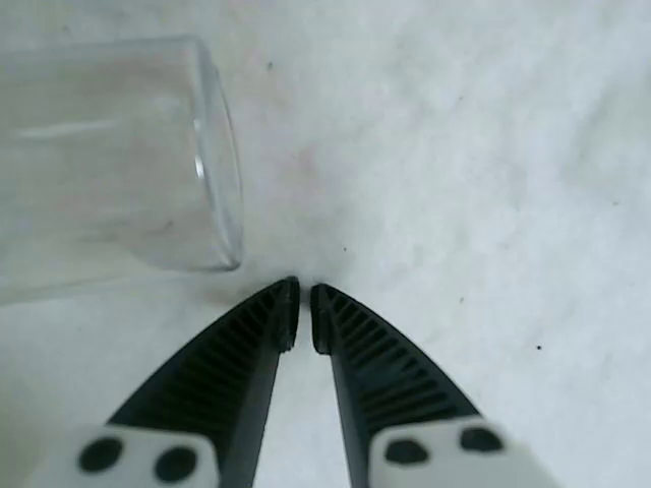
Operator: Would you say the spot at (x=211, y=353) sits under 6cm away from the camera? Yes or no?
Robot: No.
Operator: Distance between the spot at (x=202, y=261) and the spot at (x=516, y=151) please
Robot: 9.7cm.
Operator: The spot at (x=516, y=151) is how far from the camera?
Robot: 13.7cm.
